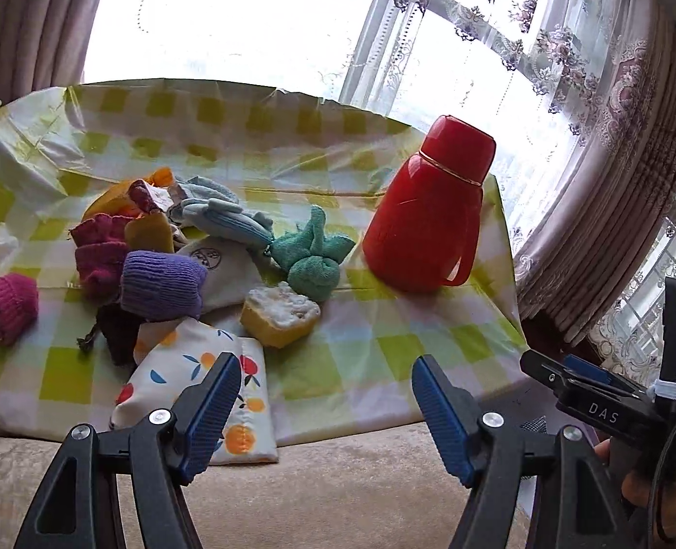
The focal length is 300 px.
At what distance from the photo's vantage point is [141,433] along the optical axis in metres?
0.060

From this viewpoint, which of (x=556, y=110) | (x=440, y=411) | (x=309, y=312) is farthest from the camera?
(x=556, y=110)

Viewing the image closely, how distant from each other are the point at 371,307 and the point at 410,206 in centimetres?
12.8

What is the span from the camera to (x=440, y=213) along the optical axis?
0.331m

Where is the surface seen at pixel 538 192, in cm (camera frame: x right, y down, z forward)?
(91.2, -37.1, 110.7)

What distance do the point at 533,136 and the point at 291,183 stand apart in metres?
0.949

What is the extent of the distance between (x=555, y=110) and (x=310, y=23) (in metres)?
0.972

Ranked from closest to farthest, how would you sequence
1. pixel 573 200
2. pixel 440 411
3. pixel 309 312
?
pixel 440 411, pixel 309 312, pixel 573 200

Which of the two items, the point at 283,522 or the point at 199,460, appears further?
the point at 283,522

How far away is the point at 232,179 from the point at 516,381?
0.553 meters

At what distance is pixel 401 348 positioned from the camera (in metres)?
0.317

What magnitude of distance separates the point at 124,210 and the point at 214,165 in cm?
24.1

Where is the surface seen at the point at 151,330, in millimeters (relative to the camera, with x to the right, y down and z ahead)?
(-135, 41, 186)

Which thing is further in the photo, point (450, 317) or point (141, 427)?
point (450, 317)

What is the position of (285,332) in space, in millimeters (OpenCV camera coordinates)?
(-44, 49, 247)

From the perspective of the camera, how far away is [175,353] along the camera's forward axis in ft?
0.554

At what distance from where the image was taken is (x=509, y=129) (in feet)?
2.697

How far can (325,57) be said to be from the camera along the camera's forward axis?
61.7 cm

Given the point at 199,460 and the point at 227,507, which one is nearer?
the point at 199,460

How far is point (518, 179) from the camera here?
102.2 cm

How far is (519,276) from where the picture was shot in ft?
3.969

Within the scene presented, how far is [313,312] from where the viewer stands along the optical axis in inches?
10.80

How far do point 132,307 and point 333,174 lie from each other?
48.0 cm
